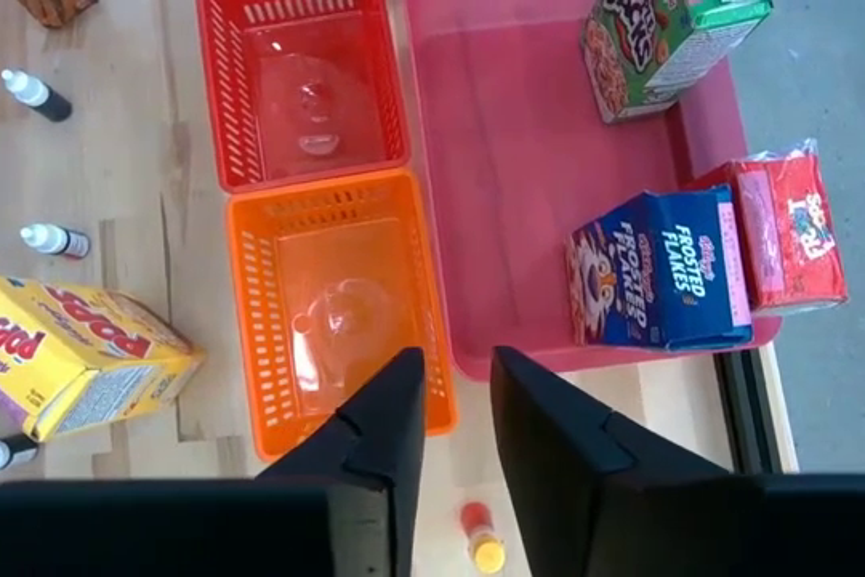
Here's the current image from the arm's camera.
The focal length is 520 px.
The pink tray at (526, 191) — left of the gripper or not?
no
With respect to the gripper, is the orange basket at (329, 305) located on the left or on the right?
left
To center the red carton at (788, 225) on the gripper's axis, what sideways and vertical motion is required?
right 15.1cm and up 0.2cm
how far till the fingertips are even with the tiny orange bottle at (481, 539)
about 12.0cm
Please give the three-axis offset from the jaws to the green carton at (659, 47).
right 11.7cm, up 7.9cm and forward 21.0cm
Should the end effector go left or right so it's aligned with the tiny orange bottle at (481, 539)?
right
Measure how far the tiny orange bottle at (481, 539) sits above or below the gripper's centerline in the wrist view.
down 17.0cm
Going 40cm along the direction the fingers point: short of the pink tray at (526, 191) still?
no
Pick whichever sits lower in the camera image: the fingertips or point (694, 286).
the fingertips
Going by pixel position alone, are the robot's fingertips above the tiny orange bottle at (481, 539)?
yes
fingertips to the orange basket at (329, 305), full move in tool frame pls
left 7.2cm, down 7.8cm and forward 22.7cm
